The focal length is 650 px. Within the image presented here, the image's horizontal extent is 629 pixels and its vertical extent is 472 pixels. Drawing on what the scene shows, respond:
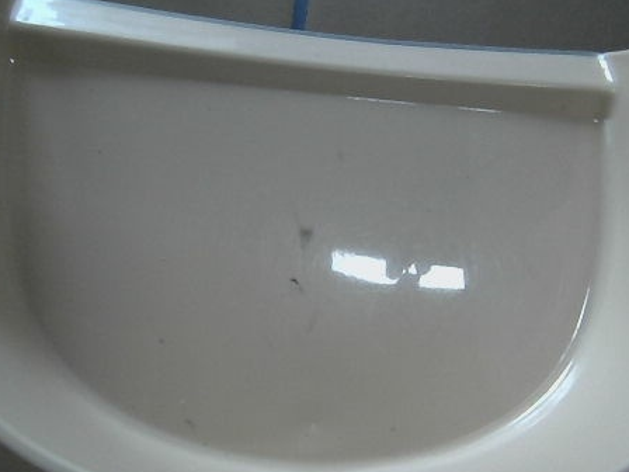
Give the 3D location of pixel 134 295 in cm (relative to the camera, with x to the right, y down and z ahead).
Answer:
(-6.0, 2.0, 21.5)

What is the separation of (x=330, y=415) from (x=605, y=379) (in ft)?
0.292

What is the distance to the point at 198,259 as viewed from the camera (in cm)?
22.1

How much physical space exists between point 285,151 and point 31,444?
0.414ft

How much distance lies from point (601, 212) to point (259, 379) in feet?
0.453

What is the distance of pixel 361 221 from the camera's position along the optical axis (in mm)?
230

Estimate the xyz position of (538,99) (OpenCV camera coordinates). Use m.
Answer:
(0.082, -0.050, 0.244)

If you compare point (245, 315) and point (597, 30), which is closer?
point (245, 315)

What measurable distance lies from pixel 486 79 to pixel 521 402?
114mm

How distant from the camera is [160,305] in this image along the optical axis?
0.704 feet

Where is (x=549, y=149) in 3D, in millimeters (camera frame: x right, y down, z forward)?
(87, -32, 245)

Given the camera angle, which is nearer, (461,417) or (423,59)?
(461,417)

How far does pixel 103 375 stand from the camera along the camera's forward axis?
0.666 feet

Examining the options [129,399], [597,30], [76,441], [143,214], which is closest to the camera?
[76,441]

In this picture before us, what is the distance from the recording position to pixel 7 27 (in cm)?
22.9

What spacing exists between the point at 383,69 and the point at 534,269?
0.291ft

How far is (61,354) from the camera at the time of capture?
0.671ft

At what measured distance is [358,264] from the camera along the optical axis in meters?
0.225

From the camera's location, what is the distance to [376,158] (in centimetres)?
23.7

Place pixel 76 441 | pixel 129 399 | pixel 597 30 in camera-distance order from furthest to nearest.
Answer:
pixel 597 30, pixel 129 399, pixel 76 441

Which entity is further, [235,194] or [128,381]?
[235,194]

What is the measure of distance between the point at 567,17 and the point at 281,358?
13.77 inches

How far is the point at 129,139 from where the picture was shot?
23.0cm
